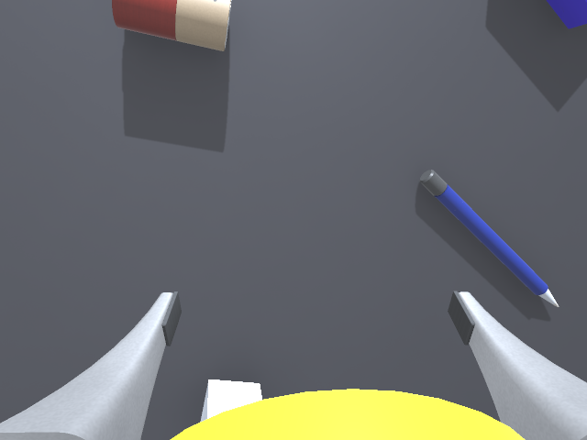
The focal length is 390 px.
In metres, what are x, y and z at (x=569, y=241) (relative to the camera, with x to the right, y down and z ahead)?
(0.190, 0.015, 0.270)

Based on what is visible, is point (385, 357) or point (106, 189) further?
point (385, 357)

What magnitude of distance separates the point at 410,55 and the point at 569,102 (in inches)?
4.41

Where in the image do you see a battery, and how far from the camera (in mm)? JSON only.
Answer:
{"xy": [177, 19], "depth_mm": 175}

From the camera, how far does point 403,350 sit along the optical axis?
0.866ft

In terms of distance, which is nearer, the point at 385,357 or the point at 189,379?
the point at 189,379

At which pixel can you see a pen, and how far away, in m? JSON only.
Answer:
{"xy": [485, 235], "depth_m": 0.245}

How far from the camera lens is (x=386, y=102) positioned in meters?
0.226

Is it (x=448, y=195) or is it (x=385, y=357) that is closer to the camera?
(x=448, y=195)

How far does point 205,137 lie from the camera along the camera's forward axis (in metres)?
0.212

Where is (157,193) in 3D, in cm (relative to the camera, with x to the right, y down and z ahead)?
(-7.4, -1.4, 21.3)

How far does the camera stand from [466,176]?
0.804 ft

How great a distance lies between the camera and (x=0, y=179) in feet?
0.649

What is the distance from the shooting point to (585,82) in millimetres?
246

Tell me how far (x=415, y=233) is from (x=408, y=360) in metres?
0.090

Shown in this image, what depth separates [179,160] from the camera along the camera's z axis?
8.33 inches

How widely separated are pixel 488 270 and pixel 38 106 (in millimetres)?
282

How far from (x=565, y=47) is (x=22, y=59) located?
302mm

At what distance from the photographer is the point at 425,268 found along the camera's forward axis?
0.254 m
